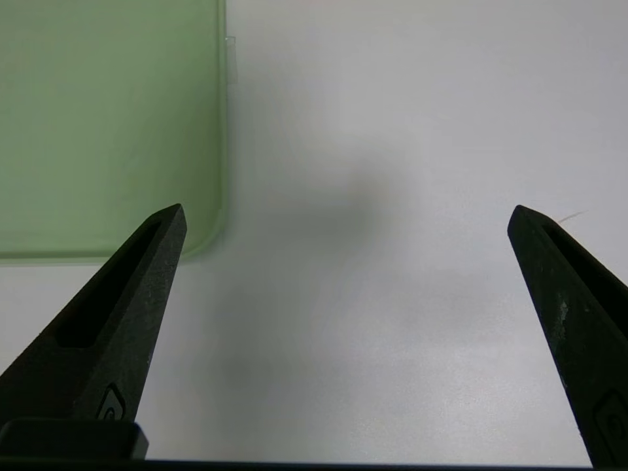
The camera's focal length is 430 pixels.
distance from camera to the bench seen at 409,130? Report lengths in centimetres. Somewhere near 25.3cm.
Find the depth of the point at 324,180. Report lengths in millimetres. 258mm from the camera.
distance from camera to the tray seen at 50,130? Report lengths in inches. Roughly 10.8in.
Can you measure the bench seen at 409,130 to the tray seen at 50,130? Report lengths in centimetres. ~23.1cm
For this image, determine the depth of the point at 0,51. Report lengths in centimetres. 28.0cm.
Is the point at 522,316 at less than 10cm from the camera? no
